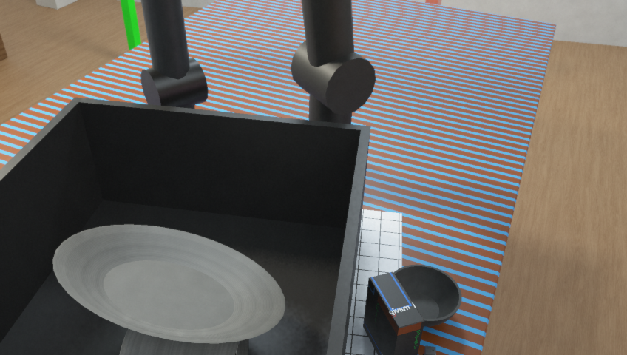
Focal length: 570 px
> Find the distance between the bowl seen at 430,292 and the camera. A rough figure will do.
It's about 72 centimetres away.
> Find the distance between the box seen at 391,317 and the camera. A rough figure will do.
It's about 59 centimetres away.
> Find the distance between the plate seen at 168,283 and the camera. A rough figure will do.
It's about 59 centimetres away.
> Find the distance between the point at 322,77 and the camera. A rough figure will do.
It's about 77 centimetres away.
> Find the distance between the point at 280,247 and the camera. A rough figure will do.
It's about 78 centimetres away.
> Find the distance between the point at 131,77 and the camera. A rough figure will do.
It's about 119 centimetres away.
